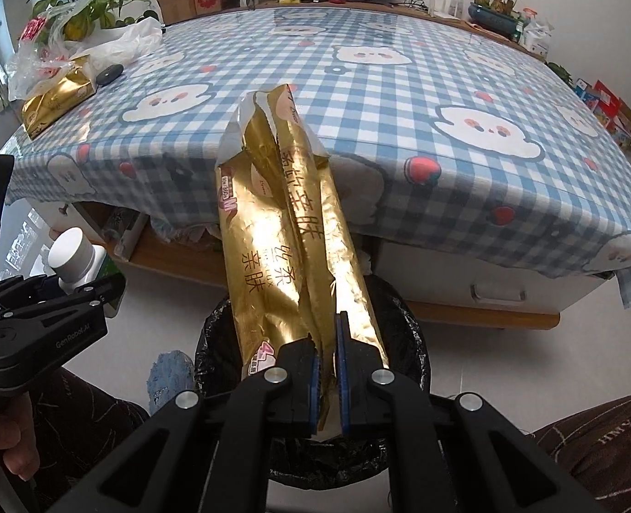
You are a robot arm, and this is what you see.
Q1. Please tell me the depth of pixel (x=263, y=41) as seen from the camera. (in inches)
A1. 13.3 inches

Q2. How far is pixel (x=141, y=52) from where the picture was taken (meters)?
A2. 0.373 meters

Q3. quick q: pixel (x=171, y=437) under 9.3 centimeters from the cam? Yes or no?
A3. yes

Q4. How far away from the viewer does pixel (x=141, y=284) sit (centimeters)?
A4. 65.0 centimeters

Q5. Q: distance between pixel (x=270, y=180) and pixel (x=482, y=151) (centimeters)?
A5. 18.1 centimeters

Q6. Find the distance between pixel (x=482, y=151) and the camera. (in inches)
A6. 7.6 inches

